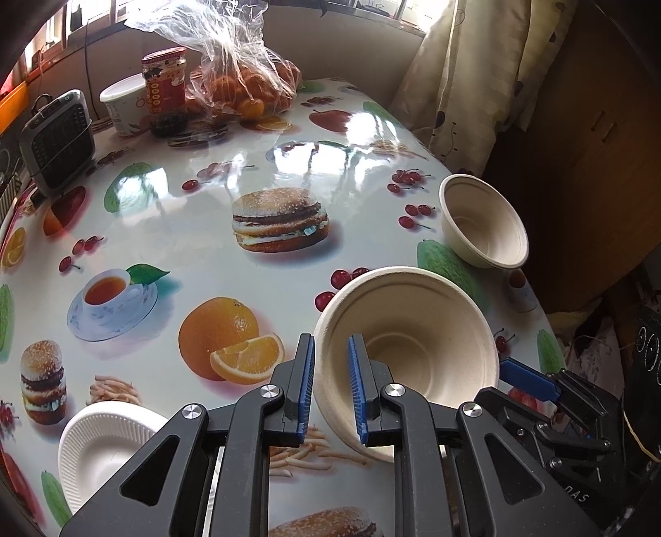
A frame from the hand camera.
sensor-to-spot at (x=257, y=302) distance = 7.6 in.
nearer the camera, the spot at (x=170, y=325) or the spot at (x=131, y=164) = The spot at (x=170, y=325).
far object the spot at (x=328, y=443) vs the spot at (x=216, y=187) = The spot at (x=216, y=187).
